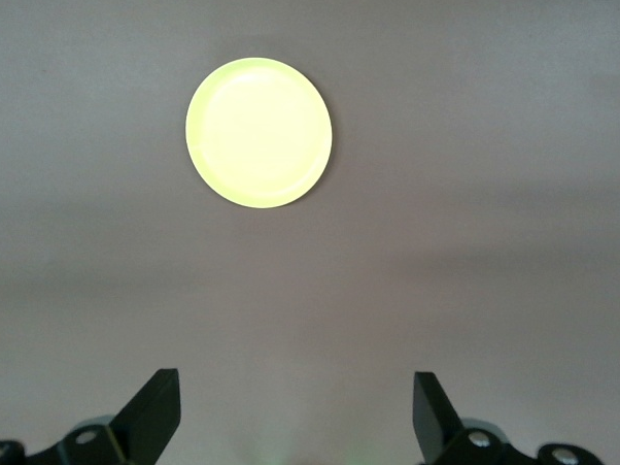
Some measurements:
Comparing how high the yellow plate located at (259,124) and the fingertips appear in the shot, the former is higher.
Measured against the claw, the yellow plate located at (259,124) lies left.
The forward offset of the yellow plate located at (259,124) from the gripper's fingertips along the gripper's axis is 36.8 cm.
